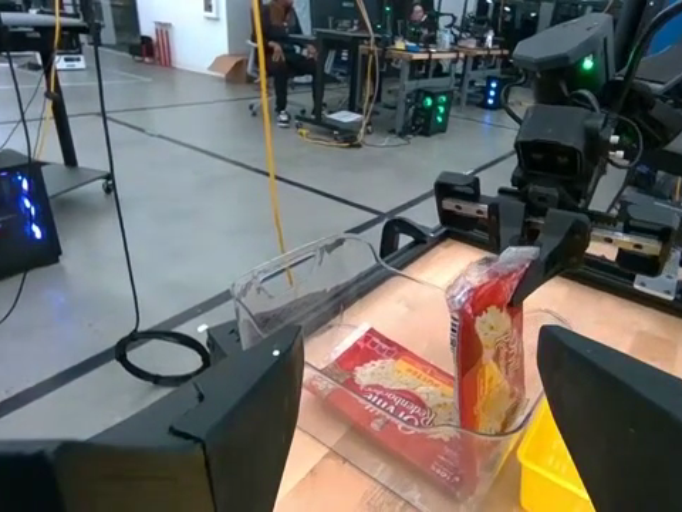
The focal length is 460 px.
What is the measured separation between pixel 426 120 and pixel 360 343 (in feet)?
16.264

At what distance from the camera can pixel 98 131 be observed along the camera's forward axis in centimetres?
418.2

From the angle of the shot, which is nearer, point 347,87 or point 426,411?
point 426,411

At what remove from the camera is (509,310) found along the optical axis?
12.26 inches

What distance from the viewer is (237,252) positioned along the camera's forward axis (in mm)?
2519

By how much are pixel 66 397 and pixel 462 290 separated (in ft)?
5.493

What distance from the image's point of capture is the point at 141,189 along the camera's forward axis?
320.6 centimetres

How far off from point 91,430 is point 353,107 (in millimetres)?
4220

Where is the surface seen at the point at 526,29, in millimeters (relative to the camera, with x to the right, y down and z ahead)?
(2273, -2773, 5455)

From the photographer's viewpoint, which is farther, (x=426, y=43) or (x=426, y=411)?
(x=426, y=43)

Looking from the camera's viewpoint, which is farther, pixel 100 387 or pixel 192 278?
pixel 192 278

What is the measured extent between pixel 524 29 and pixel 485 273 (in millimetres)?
6265

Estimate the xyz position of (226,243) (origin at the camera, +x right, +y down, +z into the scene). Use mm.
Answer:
(-622, -66, 2594)

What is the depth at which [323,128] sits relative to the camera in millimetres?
4877

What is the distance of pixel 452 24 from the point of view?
5.216 metres

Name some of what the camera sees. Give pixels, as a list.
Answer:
- clear plastic bin (291, 279)

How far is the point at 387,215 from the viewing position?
121.35 inches

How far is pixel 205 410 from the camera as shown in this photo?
6.7cm
